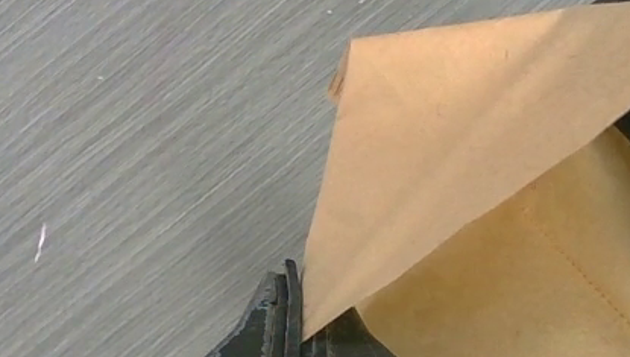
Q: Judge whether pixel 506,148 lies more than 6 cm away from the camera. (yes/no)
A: yes
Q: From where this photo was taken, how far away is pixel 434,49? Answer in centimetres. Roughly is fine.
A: 16 cm
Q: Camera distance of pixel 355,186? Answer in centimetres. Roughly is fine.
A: 15 cm
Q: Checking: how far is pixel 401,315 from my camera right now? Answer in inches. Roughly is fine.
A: 6 in
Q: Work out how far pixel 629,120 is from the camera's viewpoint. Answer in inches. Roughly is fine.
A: 5 in
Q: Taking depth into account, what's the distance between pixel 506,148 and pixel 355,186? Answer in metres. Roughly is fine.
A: 0.04 m
